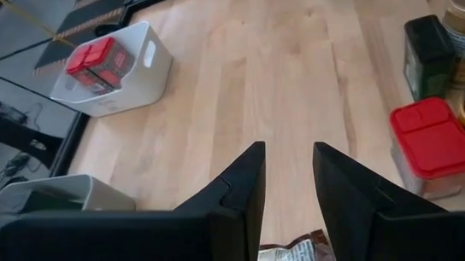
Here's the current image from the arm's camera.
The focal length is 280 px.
Question: Would moving the gripper 21 centimetres in its pointing direction leave it still before the red boxy tin near (435, 154)?
A. Yes B. No
Answer: B

Question: Which side of the fingers is the red boxy tin near (435, 154) on, and how far over?
A. 12.2 centimetres left B. 12.2 centimetres right
Answer: B

Question: From the wrist camera, does the white bin near (141, 91) show up left or right of the gripper?
A. right B. left
Answer: B

Question: From the tips of the fingers, how far forward along the approach axis is the white bin near (141, 91)?
A. 17.6 centimetres B. 36.0 centimetres C. 25.2 centimetres
Answer: B

